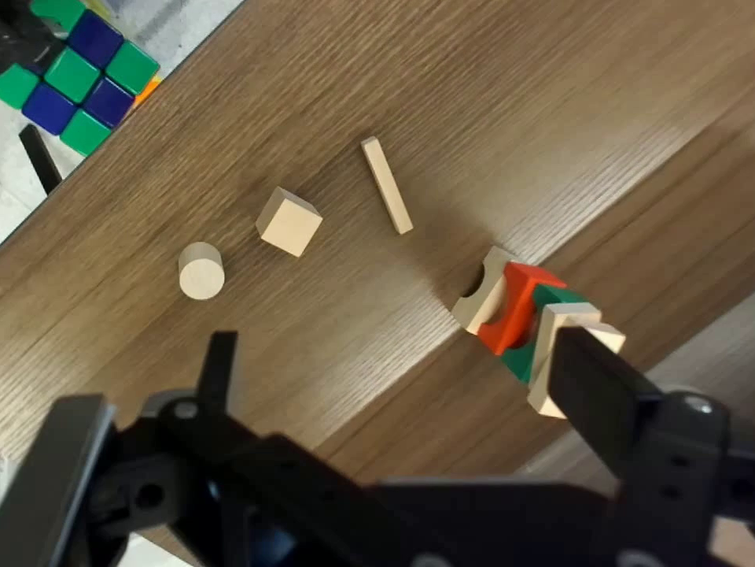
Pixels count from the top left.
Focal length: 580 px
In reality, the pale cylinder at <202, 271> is 0.03 m wide.
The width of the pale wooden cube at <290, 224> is 0.04 m.
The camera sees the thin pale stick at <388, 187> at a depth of 0.39 m.
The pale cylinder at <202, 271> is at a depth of 0.37 m.
